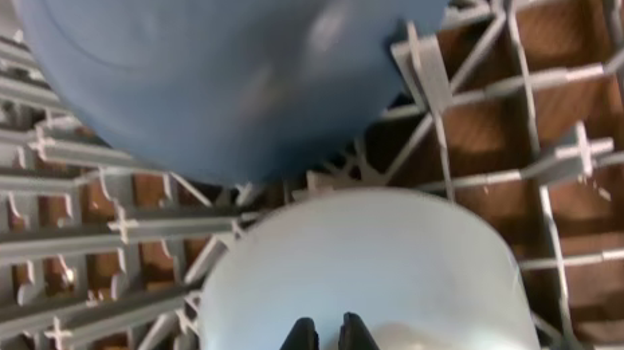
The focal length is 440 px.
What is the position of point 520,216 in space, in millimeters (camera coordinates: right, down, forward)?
(97, 20, 200)

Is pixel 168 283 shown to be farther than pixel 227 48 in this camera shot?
Yes

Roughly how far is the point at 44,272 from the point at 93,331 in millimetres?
135

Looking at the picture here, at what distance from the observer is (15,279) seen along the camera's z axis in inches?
11.98

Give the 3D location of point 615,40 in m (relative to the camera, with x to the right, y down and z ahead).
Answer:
(0.134, -0.059, 0.191)

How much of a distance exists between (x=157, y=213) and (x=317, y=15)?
105mm

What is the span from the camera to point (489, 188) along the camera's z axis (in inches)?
8.09

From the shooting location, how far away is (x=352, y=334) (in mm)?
83

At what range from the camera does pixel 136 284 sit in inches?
10.46

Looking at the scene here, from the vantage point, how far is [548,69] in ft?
0.67

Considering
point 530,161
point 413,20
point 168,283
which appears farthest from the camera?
point 168,283

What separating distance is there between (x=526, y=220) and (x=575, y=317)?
0.157ft

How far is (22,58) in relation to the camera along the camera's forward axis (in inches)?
10.53

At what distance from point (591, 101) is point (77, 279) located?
305mm

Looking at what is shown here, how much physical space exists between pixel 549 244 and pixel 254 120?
0.14 m

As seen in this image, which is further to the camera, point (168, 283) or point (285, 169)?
point (168, 283)

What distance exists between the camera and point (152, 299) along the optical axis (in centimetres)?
22.9

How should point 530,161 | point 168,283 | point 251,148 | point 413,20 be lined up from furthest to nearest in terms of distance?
point 168,283 > point 530,161 > point 251,148 > point 413,20

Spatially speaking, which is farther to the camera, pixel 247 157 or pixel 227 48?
pixel 247 157

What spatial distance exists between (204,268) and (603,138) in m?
0.21

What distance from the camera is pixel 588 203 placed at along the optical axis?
19.2 centimetres

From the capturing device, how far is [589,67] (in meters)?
0.20

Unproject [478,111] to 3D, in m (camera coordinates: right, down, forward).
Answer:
(0.081, -0.030, 0.210)
